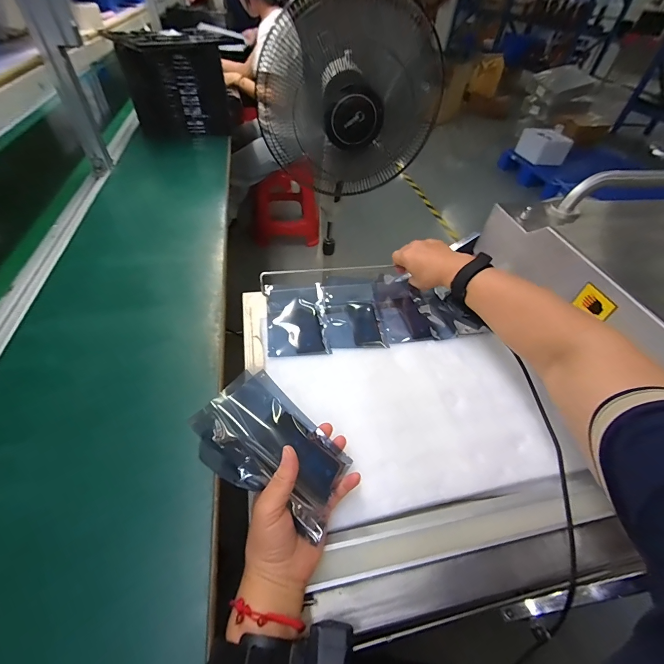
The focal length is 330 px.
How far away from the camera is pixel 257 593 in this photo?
0.266 meters

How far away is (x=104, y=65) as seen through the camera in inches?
61.69

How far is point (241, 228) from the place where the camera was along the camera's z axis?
1.902 metres

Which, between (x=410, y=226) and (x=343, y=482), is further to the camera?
(x=410, y=226)

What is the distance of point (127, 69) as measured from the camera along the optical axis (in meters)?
0.896

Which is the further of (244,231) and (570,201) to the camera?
(244,231)

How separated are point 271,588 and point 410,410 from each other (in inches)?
10.32

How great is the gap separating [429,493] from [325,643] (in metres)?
0.180

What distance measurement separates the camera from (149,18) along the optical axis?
1425mm

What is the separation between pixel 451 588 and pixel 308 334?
35.4 centimetres

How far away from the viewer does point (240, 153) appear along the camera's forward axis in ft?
4.944

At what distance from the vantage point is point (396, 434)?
0.428 m

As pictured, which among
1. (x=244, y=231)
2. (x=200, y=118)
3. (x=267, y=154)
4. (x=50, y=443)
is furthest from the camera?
(x=244, y=231)

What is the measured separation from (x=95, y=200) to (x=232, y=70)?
98.9 cm

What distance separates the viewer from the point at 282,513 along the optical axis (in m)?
0.281

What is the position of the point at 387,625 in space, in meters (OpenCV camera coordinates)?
(0.053, 0.285, 0.320)

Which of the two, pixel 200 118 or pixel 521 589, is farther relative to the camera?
pixel 200 118

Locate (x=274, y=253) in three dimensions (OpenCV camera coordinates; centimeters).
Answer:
(-34.1, -46.0, 193.3)

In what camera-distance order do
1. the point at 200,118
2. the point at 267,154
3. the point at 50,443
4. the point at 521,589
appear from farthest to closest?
1. the point at 267,154
2. the point at 200,118
3. the point at 50,443
4. the point at 521,589

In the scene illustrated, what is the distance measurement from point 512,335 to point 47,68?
3.285ft

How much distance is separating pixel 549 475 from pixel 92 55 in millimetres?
2260

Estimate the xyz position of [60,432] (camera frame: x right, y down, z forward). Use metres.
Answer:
(-0.344, 0.128, 0.417)

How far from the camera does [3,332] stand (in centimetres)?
47.6
